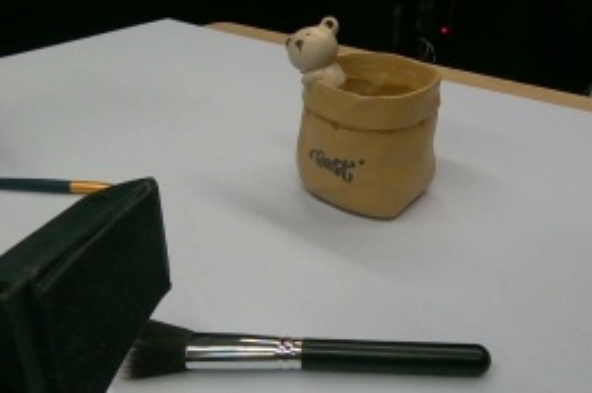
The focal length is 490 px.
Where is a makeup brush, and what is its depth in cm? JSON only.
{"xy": [333, 353], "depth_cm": 18.6}
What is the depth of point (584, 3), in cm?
161.2
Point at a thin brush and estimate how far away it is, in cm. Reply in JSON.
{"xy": [10, 184], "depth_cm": 30.6}
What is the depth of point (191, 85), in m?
0.47
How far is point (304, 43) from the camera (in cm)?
25.4
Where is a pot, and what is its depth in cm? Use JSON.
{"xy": [367, 137], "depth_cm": 25.5}
